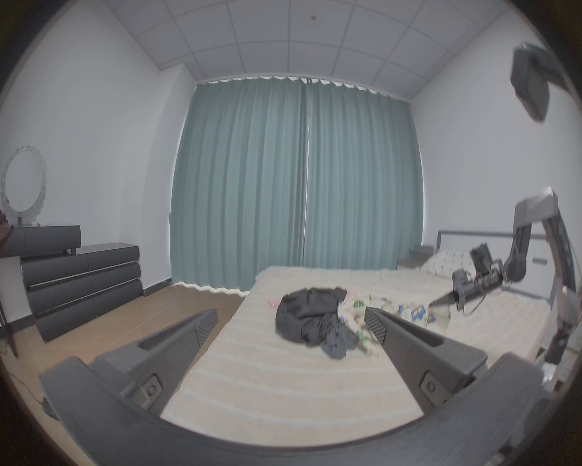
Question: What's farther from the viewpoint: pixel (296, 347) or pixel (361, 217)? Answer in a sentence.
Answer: The more distant is pixel (361, 217).

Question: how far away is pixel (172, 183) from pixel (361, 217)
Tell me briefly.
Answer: Roughly 2.38 m in a straight line.

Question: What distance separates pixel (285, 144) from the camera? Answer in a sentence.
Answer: It's roughly 1.70 m from the lens.

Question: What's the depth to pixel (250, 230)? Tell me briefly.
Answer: Depth: 1.75 m.

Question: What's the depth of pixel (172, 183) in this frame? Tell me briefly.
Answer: Approximately 1.66 m.

